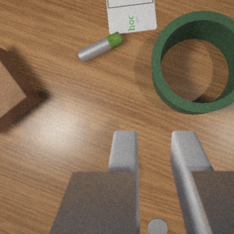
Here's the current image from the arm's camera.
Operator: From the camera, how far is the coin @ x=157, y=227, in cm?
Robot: 25.1 cm
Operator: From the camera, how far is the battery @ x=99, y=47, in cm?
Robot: 25.5 cm
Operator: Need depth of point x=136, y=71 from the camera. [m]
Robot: 0.262 m
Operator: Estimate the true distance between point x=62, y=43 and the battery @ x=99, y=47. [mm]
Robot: 50 mm
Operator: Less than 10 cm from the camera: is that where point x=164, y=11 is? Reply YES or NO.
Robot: NO
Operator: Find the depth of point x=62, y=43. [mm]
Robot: 277 mm
